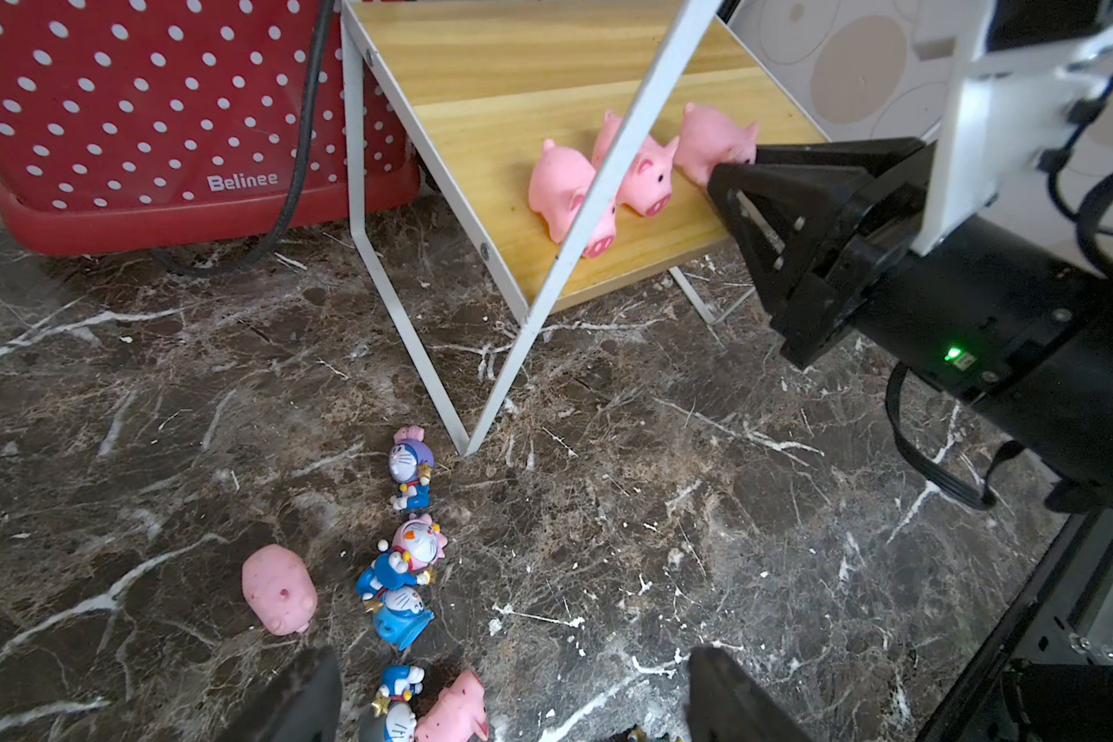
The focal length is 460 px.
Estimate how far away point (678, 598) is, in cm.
33.6
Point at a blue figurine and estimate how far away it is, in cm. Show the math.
Position in the image: (399, 610)
Endpoints: (382, 592), (416, 638)
Apparent size = sqrt((416 - 382)^2 + (638 - 592)^2) = 57 px
Real size ≈ 3.0 cm
Distance from the camera = focal length * real size / apparent size = 460 * 3.0 / 57 = 24.2 cm
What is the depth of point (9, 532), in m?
0.250
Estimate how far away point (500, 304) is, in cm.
40.0
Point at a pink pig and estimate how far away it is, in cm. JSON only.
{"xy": [564, 171], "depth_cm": 20.2}
